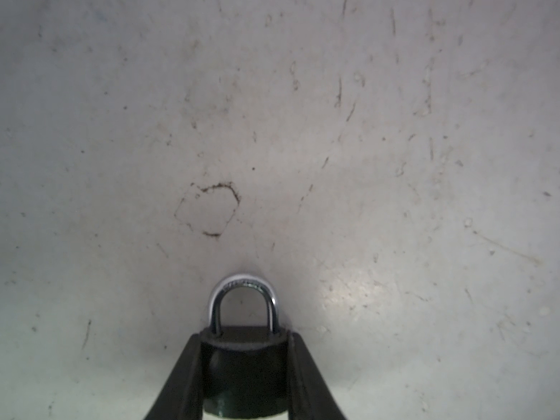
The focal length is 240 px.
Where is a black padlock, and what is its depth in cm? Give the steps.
Pixel: (243, 353)
Edges: (201, 346), (287, 346)
Apparent size = 287 − 201 = 86 px
Real size ≈ 3.1 cm
Depth = focal length × real size ÷ apparent size = 240 × 3.1 ÷ 86 = 8.7 cm
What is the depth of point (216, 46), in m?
0.083
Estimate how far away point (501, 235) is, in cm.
8.8
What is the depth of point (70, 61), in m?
0.086
